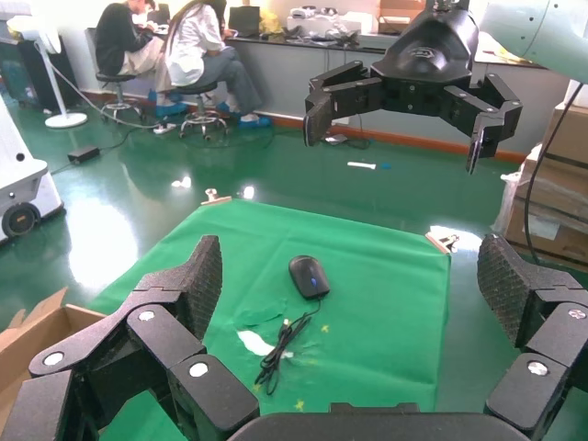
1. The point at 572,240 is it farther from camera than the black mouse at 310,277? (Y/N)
Y
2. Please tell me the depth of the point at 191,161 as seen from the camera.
Looks like 269.7 centimetres.
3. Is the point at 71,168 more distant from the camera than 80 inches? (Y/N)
Y
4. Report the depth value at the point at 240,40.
315.5 centimetres or so.
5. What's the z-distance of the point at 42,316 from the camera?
64.8 centimetres or so.
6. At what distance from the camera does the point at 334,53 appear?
Approximately 294.2 centimetres.
